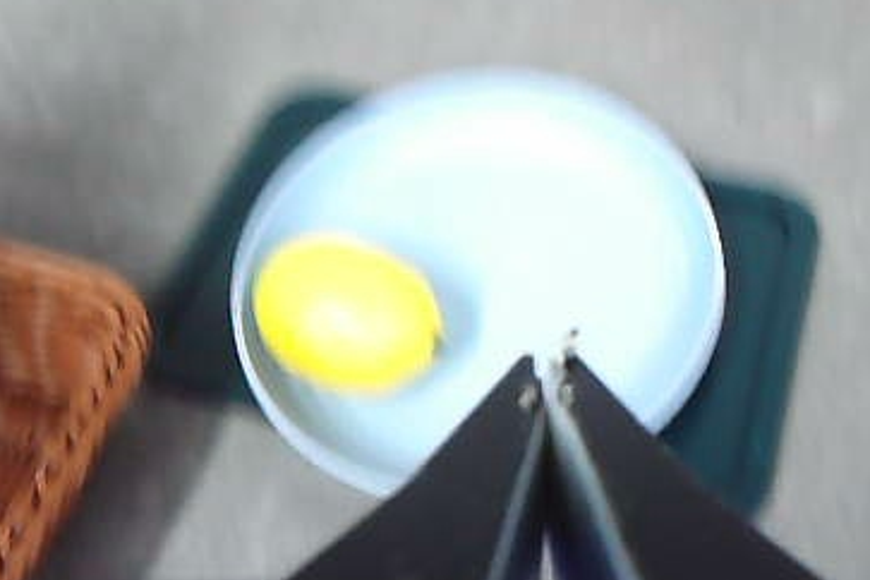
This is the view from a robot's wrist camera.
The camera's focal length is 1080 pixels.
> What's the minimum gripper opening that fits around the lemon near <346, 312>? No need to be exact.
8 centimeters.
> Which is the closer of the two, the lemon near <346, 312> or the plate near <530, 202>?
The lemon.
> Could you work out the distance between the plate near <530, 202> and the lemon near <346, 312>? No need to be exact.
11 centimeters.
